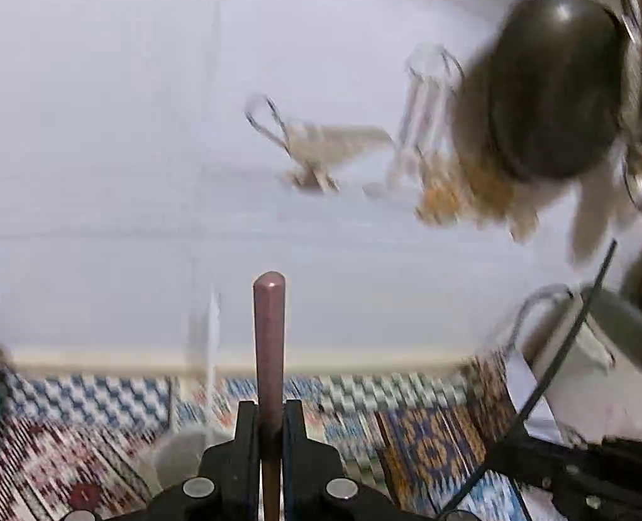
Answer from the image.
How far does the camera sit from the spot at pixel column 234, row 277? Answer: Approximately 38.2 cm.
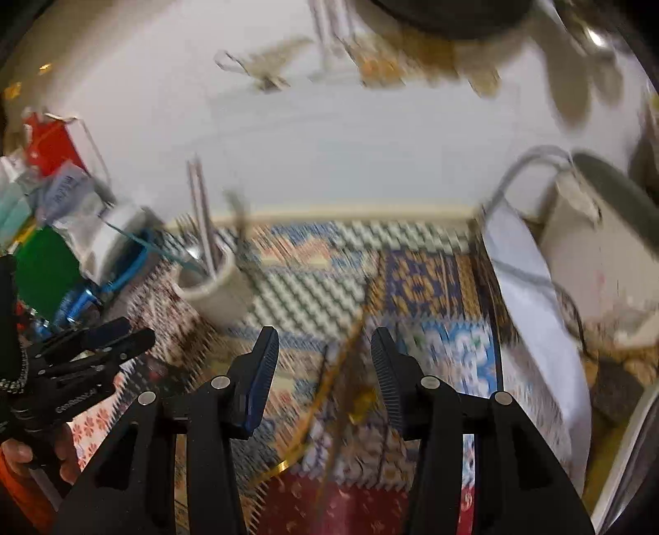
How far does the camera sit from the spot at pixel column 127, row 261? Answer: Approximately 43.5 cm.
